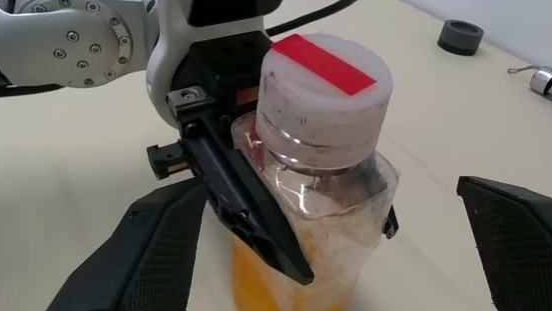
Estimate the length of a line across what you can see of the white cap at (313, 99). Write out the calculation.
True size: about 3.8 cm
Edge pixels: (260, 86), (383, 118)
Size in the image = sqrt((383 - 260)^2 + (118 - 86)^2) = 127 px
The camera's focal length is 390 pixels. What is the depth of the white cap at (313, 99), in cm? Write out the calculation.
Depth = focal length * true size / size in the image = 390 * 3.8 / 127 = 11.7 cm
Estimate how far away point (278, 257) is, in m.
0.12
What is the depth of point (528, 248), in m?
0.07
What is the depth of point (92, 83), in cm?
22.7
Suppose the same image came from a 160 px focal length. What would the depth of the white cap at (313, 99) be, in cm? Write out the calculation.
Depth = focal length * true size / size in the image = 160 * 3.8 / 127 = 4.8 cm
